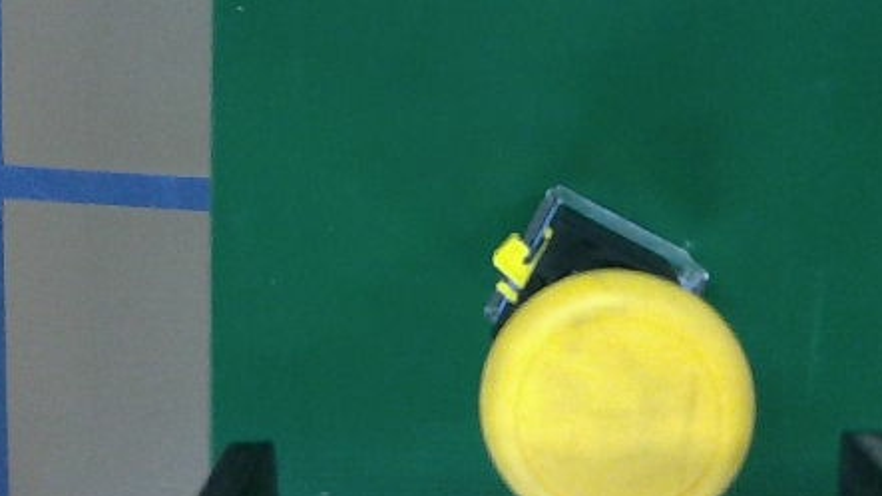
Range to the off-belt yellow button in inches? Answer in JSON. -> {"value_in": 6}
